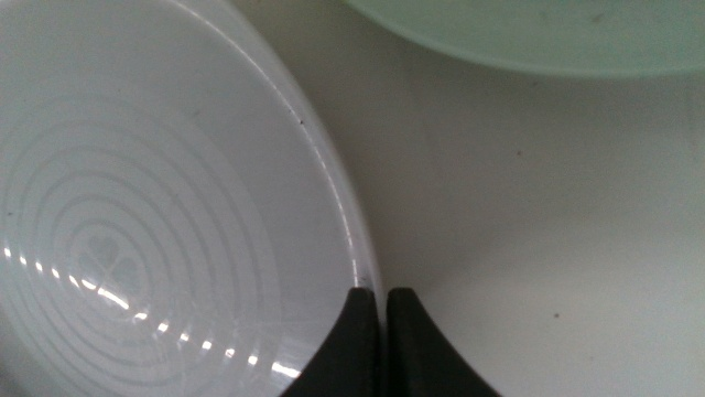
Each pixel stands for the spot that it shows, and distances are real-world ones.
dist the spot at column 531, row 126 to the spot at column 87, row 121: 12.0 centimetres
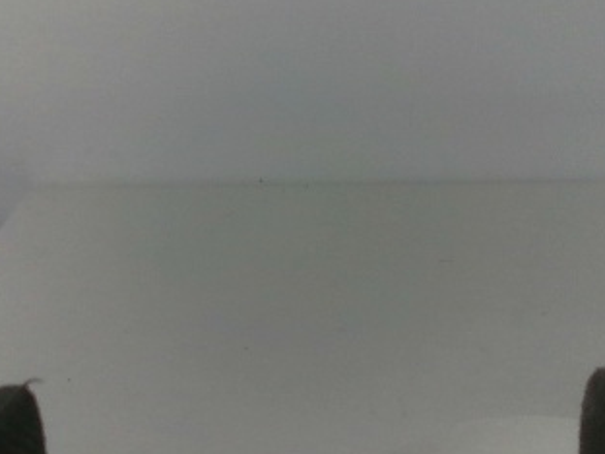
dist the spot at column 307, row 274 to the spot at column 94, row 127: 20.6 centimetres
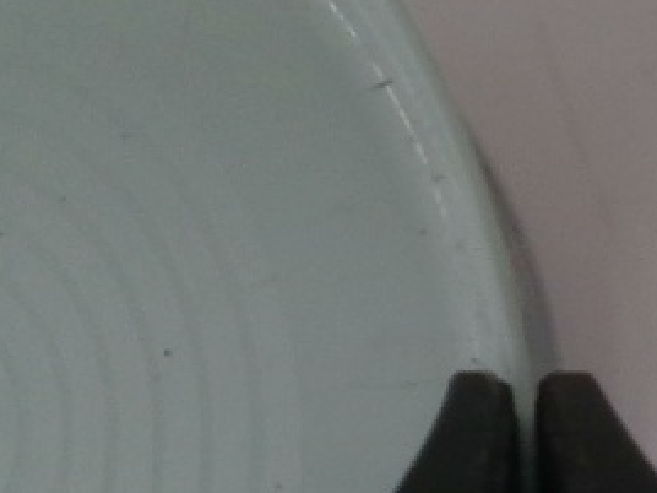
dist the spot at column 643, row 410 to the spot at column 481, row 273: 3.6 centimetres
